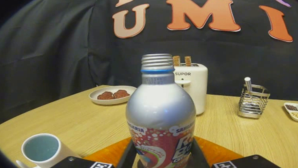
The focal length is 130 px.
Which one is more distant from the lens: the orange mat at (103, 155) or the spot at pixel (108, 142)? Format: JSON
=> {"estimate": "spot at pixel (108, 142)"}
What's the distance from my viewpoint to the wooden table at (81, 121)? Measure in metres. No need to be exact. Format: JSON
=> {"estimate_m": 0.36}
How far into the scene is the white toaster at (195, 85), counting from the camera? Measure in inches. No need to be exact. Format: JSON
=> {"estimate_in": 13}
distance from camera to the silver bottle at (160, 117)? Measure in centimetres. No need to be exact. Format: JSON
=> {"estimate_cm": 9}
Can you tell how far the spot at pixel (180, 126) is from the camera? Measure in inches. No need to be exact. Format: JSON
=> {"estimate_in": 4}
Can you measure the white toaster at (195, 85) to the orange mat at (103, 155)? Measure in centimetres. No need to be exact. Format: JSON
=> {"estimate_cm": 28}
